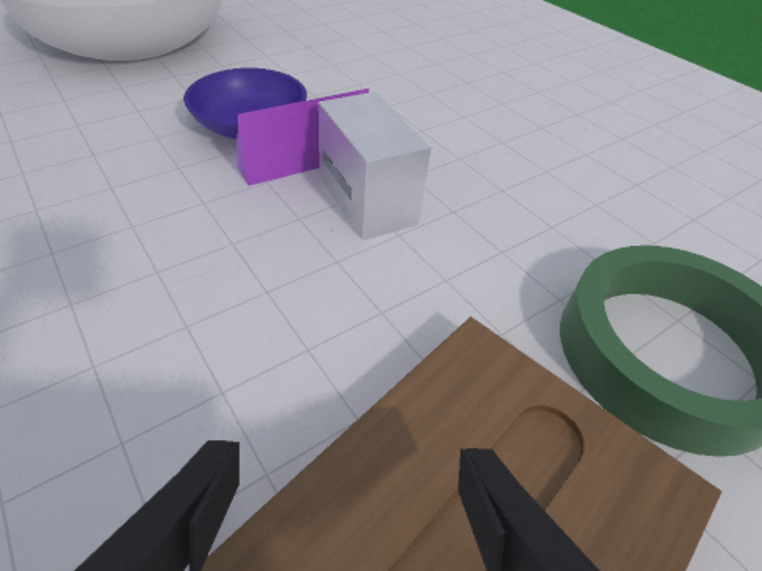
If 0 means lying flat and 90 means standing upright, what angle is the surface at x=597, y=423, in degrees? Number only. 0
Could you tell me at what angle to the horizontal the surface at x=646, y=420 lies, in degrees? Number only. 90
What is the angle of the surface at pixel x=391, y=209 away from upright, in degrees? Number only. 0
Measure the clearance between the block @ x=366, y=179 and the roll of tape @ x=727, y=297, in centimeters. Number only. 9
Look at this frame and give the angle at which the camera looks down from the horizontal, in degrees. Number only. 47
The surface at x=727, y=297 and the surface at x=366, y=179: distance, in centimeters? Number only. 18
